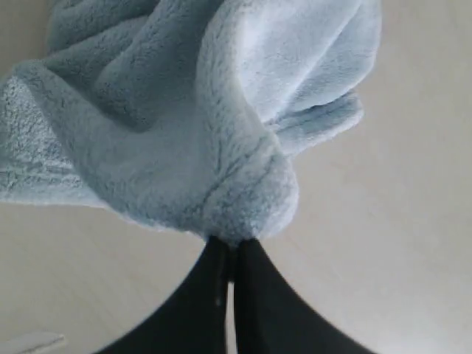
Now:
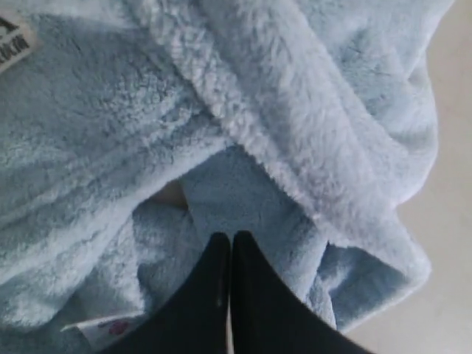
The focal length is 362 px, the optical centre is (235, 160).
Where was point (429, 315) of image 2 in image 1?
[337, 182]
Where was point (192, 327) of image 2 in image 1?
on the gripper
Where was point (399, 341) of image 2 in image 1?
[311, 196]
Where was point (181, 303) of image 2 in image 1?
on the gripper
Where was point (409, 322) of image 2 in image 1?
[321, 184]
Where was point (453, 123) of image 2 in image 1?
[390, 39]
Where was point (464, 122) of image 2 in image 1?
[398, 40]
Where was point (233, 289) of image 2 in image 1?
on the gripper
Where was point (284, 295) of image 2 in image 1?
on the gripper
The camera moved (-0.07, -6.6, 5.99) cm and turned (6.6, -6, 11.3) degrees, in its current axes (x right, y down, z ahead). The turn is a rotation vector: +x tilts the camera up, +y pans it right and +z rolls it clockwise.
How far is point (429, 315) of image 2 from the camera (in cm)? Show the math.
Same point in image 1: (337, 182)
Lens distortion: small
Corrected for the turn = (337, 182) rotated by (-6.6, 6, -11.3) degrees = (387, 200)
Shift in y = 200 - 315 = -115 px
Pixels from centre = 200 - 160 = 40 px
Depth = (focal length * move down - pixels from centre * move ahead) / shift = (362 * (-6.6) - 40 * 5.99) / (-115) = (-2389.2 - 239.6) / (-115) = -2628.8 / (-115) = 22.9 cm
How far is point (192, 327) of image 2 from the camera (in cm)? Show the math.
Same point in image 1: it moves with the camera, so can't triangulate
Depth by eye ≈ 6.6 cm
